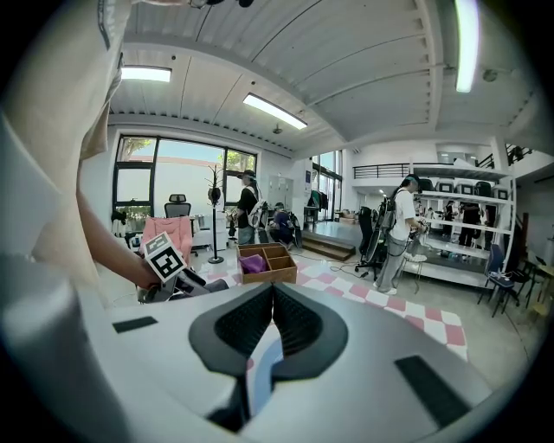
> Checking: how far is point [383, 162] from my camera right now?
Approx. 450.8 centimetres.
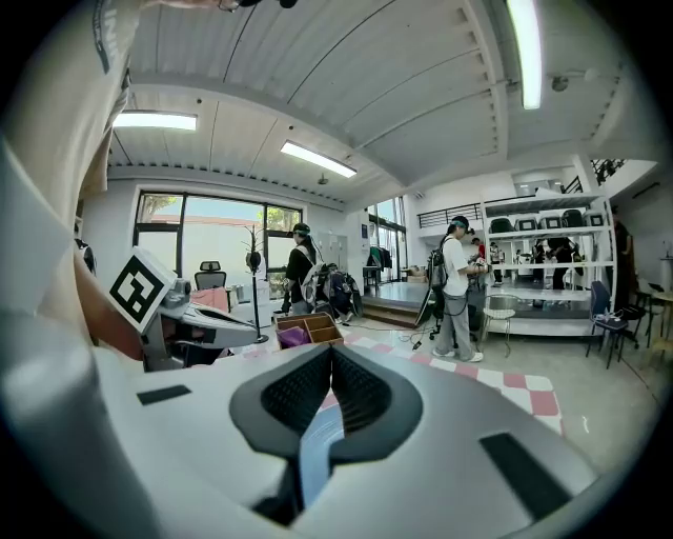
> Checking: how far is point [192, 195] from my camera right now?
Approx. 234.1 centimetres.
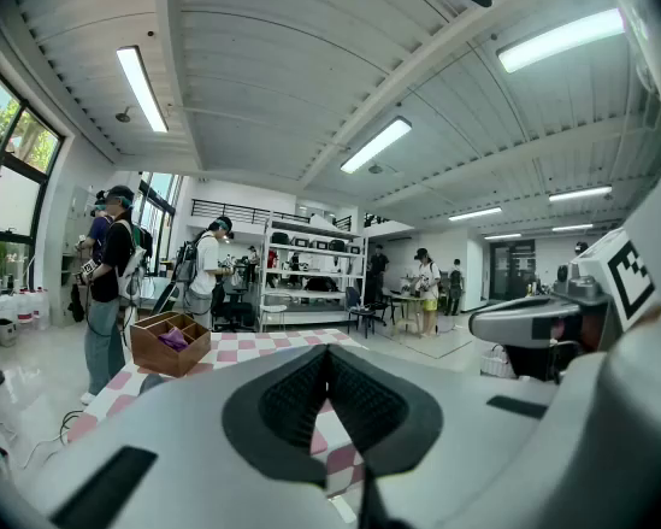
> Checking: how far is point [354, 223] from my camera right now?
Approx. 415.7 centimetres.
